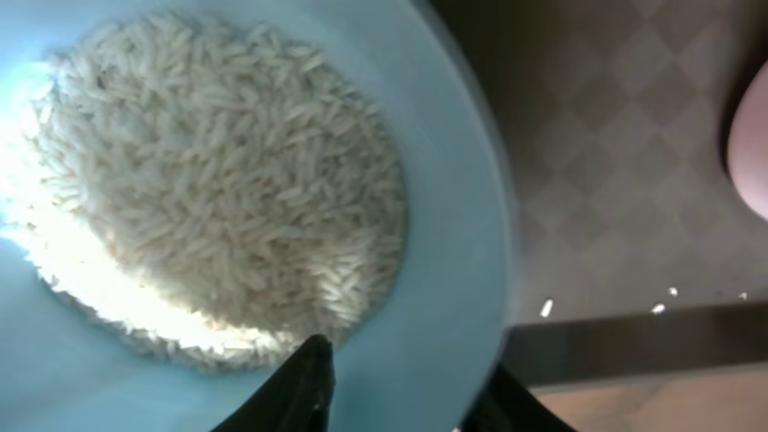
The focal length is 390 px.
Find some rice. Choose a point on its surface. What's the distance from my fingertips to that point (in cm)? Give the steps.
Where the fingertips would meet: pixel (383, 355), depth ≈ 9.5 cm
Rice: pixel (204, 181), depth ≈ 8.7 cm
Forward = object depth - fingertip depth = 8.7 - 9.5 = -0.8 cm
Right of the fingertips ≈ -4.0 cm
Down from the fingertips ≈ -4.2 cm
Distance = sqrt(forward^2 + right^2 + down^2) = sqrt((-0.8)^2 + (-4.0)^2 + (-4.2)^2) = 5.9 cm
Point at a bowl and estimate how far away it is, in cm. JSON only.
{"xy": [417, 358], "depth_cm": 8.3}
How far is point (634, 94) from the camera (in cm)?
9.5
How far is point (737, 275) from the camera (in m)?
0.119
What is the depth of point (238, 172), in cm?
8.7
